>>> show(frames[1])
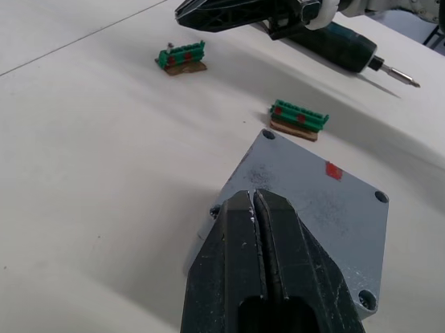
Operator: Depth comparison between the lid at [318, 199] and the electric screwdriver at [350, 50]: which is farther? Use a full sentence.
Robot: From the camera's viewpoint, the farther of the lid at [318, 199] and the electric screwdriver at [350, 50] is the electric screwdriver.
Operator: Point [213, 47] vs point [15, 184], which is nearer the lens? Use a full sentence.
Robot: Of point [213, 47] and point [15, 184], the shallower in depth is point [15, 184].
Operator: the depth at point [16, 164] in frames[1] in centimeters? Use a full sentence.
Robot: The camera is separated from point [16, 164] in frames[1] by 17.5 centimetres.
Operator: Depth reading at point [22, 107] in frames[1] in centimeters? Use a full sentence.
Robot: Along the camera's viewing axis, point [22, 107] in frames[1] is 20.4 centimetres out.
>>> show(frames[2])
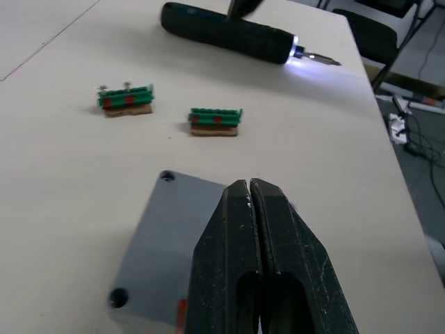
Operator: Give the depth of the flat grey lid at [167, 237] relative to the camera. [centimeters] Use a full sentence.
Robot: The distance between the lens and the flat grey lid at [167, 237] is 14.5 centimetres.
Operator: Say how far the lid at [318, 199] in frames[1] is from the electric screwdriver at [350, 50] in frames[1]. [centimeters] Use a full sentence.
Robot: Going straight from the lid at [318, 199] in frames[1] to the electric screwdriver at [350, 50] in frames[1] covers 27.9 centimetres.
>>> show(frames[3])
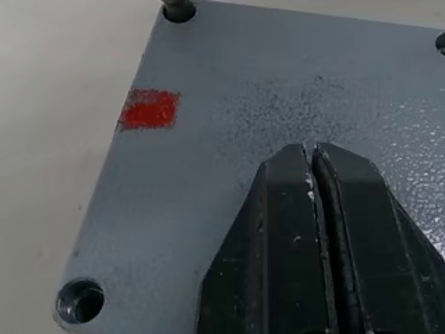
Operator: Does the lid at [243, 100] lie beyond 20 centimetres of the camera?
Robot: no
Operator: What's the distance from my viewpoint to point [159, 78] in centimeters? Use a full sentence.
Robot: Relative to the camera, point [159, 78] sits at a depth of 11.4 centimetres.
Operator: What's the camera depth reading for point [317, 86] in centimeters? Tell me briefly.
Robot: The range from the camera to point [317, 86] is 11.1 centimetres.
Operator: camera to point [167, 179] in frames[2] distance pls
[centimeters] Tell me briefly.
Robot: The camera depth at point [167, 179] in frames[2] is 18.2 centimetres.
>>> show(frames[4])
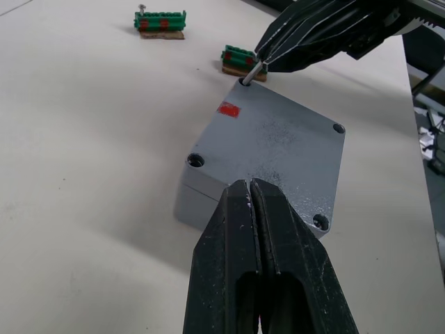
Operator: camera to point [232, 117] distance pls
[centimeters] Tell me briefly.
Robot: The distance from the camera to point [232, 117] is 14.4 centimetres.
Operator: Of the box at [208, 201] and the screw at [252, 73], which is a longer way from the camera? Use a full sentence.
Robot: Between the box at [208, 201] and the screw at [252, 73], the greater distance from the camera belongs to the screw.
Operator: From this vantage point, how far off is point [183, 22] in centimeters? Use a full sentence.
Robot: From where the picture was taken, point [183, 22] is about 25.9 centimetres away.
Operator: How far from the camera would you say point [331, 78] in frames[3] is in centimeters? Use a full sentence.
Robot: The distance between the lens and point [331, 78] in frames[3] is 11.2 centimetres.
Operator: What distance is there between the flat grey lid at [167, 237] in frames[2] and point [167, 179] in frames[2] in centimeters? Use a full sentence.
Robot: The distance of the flat grey lid at [167, 237] in frames[2] from point [167, 179] in frames[2] is about 4.7 centimetres.
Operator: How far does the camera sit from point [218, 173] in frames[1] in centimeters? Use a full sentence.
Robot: Looking through the camera, point [218, 173] in frames[1] is about 21.3 centimetres away.
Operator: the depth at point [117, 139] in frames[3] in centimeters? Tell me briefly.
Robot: The depth of point [117, 139] in frames[3] is 10.7 centimetres.
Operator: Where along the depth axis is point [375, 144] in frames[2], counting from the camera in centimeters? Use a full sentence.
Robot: Relative to the camera, point [375, 144] in frames[2] sits at a depth of 29.3 centimetres.
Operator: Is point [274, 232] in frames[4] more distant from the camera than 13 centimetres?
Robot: no
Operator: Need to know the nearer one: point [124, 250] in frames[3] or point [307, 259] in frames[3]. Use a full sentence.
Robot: Looking at point [124, 250] in frames[3] and point [307, 259] in frames[3], the camera sits closer to point [307, 259] in frames[3].
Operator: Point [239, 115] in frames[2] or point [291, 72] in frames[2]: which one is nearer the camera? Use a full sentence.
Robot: Between point [239, 115] in frames[2] and point [291, 72] in frames[2], the one closer to the camera is point [239, 115] in frames[2].
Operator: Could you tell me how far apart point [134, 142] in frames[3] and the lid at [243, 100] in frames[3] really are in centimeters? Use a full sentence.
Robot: The 3D distance between point [134, 142] in frames[3] and the lid at [243, 100] in frames[3] comes to 2.3 centimetres.
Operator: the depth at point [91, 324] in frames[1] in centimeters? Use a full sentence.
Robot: In camera coordinates, point [91, 324] in frames[1] has a depth of 13.2 centimetres.
